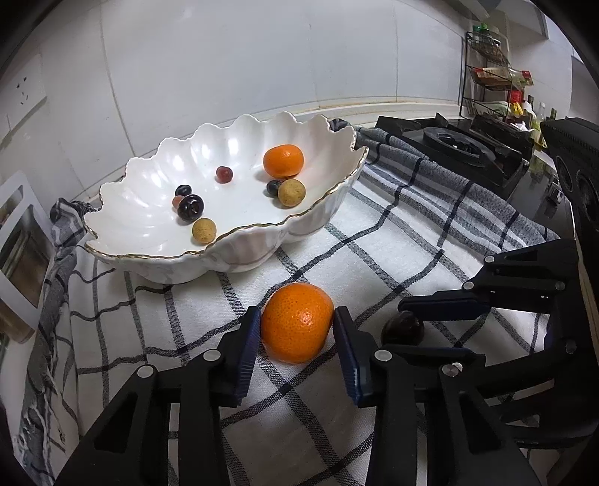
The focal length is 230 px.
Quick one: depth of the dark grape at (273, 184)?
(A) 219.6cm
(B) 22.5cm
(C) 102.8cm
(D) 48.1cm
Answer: (B) 22.5cm
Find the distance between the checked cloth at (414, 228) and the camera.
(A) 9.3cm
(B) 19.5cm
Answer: (B) 19.5cm
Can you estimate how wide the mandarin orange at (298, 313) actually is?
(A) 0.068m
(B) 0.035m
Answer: (B) 0.035m
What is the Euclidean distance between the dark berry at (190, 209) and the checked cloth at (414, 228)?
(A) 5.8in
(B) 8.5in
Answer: (B) 8.5in
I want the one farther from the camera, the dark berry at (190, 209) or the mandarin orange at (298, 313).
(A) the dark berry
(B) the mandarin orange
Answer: (A) the dark berry
